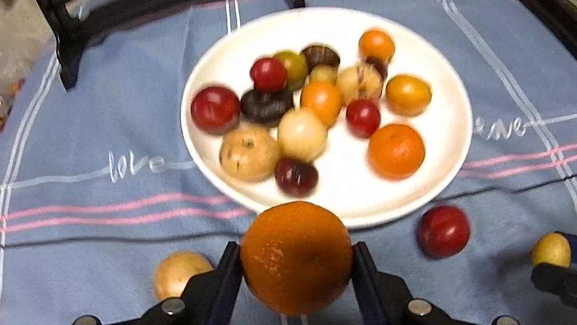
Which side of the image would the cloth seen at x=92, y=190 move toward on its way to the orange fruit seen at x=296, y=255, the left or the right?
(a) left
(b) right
b
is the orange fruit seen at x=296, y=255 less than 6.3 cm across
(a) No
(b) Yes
b
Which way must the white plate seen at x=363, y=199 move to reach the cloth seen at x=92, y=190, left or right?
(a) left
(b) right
a
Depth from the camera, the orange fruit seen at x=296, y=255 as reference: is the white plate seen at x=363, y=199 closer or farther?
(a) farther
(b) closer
a
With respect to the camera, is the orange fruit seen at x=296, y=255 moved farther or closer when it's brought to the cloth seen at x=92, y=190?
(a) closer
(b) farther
b
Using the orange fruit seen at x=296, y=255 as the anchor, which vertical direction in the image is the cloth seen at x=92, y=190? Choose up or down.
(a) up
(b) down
a
